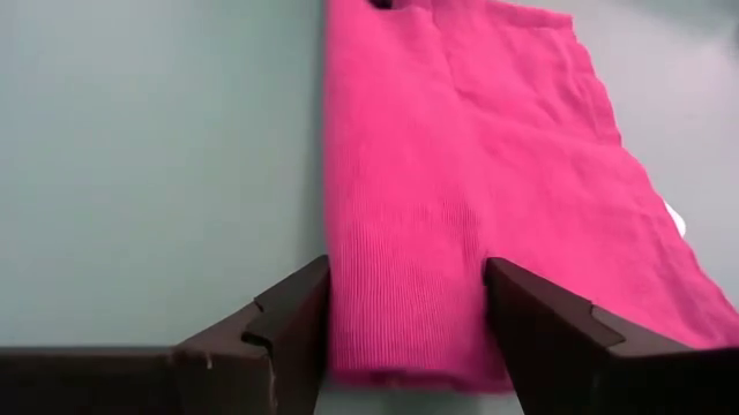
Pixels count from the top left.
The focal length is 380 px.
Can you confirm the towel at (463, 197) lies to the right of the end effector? yes
